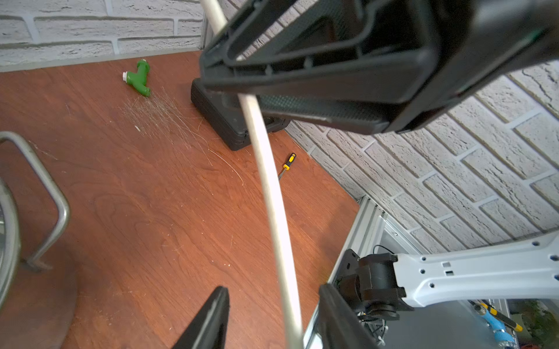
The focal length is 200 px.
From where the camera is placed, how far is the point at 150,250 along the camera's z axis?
0.308 meters

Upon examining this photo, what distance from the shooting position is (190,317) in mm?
290

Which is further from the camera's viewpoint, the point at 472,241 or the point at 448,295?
the point at 472,241

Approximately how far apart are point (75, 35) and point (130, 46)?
0.337ft

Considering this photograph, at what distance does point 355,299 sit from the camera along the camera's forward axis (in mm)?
367

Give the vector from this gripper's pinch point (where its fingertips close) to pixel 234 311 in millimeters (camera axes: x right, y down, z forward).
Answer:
(-67, 152, 222)

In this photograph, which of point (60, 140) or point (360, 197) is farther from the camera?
point (360, 197)

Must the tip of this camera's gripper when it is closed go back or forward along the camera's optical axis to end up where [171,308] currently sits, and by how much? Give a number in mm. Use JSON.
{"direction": "forward", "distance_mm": 190}

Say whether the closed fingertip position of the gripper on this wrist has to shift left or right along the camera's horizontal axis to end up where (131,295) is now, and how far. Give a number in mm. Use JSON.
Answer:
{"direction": "left", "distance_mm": 202}

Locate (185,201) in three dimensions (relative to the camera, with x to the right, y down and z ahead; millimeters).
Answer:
(-171, 41, 369)

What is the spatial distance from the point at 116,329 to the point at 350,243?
472mm

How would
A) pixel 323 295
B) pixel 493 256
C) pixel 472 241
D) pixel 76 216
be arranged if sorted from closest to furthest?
pixel 323 295, pixel 493 256, pixel 76 216, pixel 472 241

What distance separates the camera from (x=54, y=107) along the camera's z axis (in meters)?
0.349

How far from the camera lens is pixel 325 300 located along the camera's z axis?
0.084m

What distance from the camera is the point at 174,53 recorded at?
563 millimetres

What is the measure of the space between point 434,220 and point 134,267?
707 millimetres

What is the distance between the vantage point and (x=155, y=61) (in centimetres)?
51.0

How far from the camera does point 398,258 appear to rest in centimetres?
32.9

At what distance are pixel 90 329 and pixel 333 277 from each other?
0.404 m

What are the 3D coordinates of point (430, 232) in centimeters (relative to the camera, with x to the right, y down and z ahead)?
(45.3, 15.0, 57.3)

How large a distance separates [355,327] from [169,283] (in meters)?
0.317

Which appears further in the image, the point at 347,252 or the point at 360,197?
the point at 360,197

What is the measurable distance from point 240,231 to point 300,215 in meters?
0.156

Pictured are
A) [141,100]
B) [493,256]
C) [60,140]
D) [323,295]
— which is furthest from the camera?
[141,100]

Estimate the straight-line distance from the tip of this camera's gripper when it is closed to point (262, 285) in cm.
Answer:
29.3

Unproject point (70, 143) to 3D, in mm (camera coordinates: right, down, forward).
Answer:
(-349, -56, 332)

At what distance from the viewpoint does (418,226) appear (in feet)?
1.917
